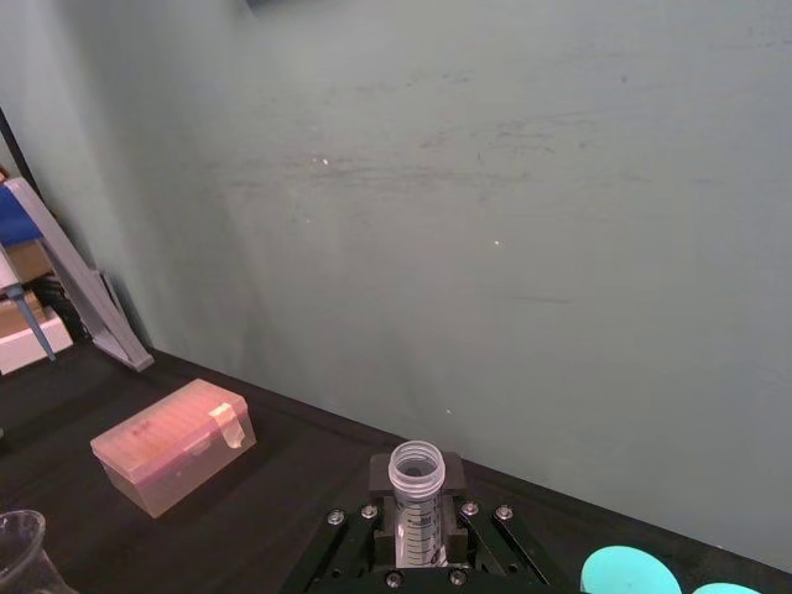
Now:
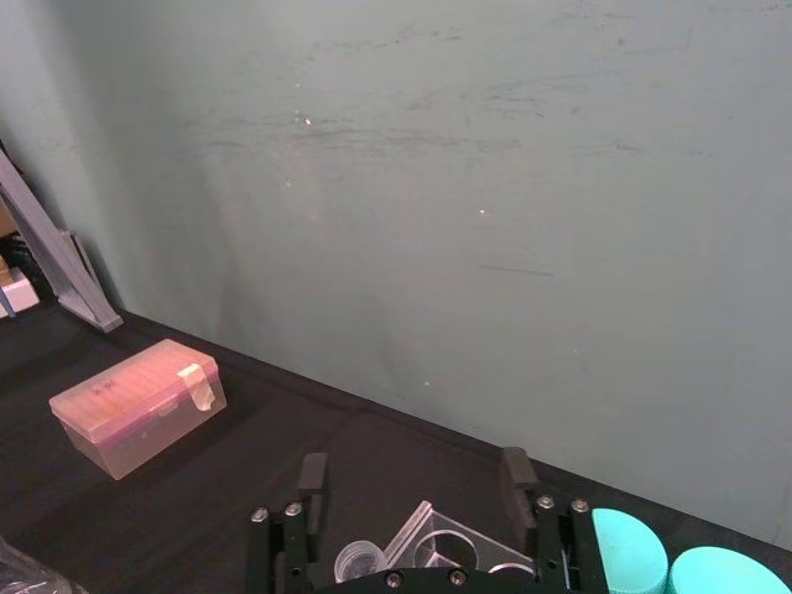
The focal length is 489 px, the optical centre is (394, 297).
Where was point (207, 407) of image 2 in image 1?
[237, 445]
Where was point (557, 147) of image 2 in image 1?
[567, 180]
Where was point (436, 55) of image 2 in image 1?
[446, 96]
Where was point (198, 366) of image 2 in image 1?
[229, 406]
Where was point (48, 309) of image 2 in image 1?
[82, 349]
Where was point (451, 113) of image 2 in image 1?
[462, 150]
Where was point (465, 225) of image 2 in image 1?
[481, 256]
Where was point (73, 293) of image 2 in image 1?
[106, 333]
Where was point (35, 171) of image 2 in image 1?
[66, 214]
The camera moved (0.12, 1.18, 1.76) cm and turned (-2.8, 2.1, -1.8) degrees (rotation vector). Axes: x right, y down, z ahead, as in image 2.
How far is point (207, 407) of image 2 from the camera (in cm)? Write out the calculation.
In image 1: (237, 445)
Lens distortion: small
With the camera's turn undone = (237, 445) rotated by (2.8, -2.1, 1.8) degrees = (215, 416)
Disparity in y = 416 - 407 = 9 px, too small to triangulate
Depth ≈ 44.4 cm
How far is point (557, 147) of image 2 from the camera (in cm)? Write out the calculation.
In image 1: (567, 180)
Lens distortion: small
With the camera's turn undone = (567, 180) rotated by (2.8, -2.1, 1.8) degrees = (553, 161)
Disparity in y = 161 - 147 = 14 px
Pixels from centre = 161 - 297 = -136 px
Depth = (focal length × move down - pixels from centre × move ahead) / disparity = (489 × 1.18 - (-136) × 1.76) / 14 = (577.02 - (-239.36)) / 14 = 816.38 / 14 = 58.3 cm
